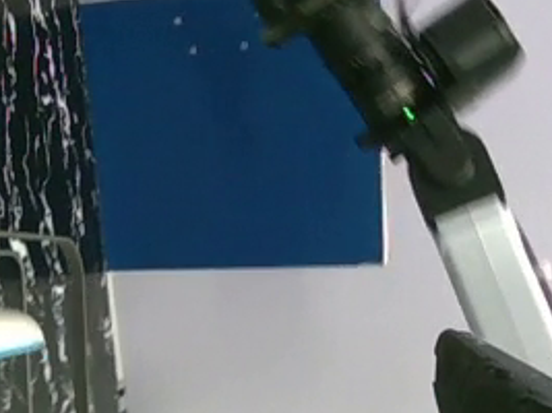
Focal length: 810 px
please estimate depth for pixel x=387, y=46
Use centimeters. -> 58.7 cm
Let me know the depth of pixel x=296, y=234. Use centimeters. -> 81.1 cm
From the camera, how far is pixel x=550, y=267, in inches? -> 33.5 in
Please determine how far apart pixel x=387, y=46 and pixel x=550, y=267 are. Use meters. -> 0.377 m
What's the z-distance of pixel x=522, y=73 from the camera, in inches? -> 33.0 in
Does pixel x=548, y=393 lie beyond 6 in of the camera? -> No
